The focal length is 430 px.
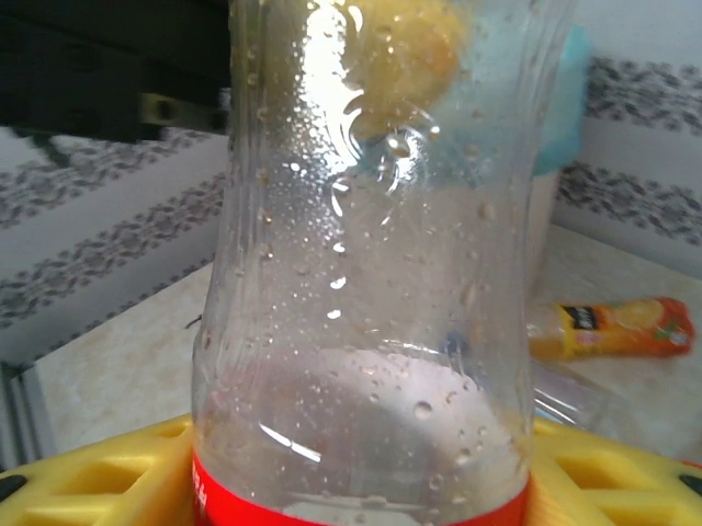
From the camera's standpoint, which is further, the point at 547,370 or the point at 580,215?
the point at 580,215

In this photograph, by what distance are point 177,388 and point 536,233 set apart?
1.517ft

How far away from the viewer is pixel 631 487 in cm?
6.5

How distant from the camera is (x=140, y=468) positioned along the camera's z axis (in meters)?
0.070

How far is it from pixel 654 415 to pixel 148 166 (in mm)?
729

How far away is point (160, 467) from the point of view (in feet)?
0.218

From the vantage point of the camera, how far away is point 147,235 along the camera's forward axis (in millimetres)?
716

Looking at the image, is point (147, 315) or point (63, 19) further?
point (147, 315)

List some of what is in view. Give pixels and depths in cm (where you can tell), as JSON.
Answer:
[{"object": "red-labelled bottle", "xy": [362, 330]}, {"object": "orange bottle", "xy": [610, 326], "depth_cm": 43.2}]

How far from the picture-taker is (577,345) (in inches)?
17.21

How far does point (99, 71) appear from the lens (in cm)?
10.8

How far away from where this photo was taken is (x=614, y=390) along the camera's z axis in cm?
43.7

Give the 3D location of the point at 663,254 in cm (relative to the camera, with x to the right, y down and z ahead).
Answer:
(40.6, -1.7, 55.7)

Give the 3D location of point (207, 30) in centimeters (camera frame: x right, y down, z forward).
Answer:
(-4.4, -7.3, 13.2)

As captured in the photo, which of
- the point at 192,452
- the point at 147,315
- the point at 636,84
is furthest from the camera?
the point at 147,315

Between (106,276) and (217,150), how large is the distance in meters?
0.277

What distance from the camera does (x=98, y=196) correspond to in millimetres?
643

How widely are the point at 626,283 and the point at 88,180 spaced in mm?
752
